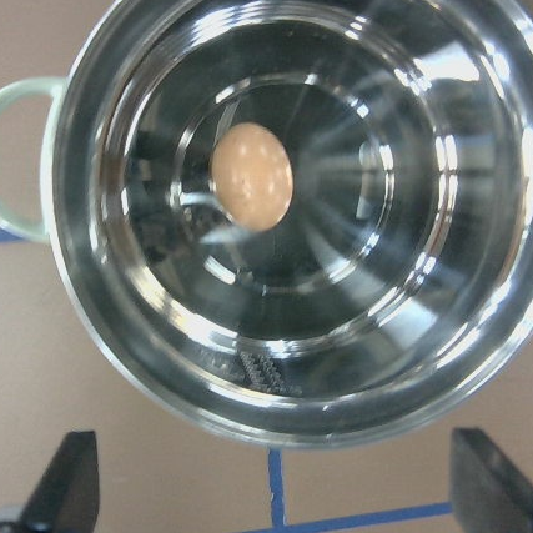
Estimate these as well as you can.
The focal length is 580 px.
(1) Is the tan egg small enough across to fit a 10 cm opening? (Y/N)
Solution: Y
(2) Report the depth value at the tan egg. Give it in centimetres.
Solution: Approximately 32.3 cm.
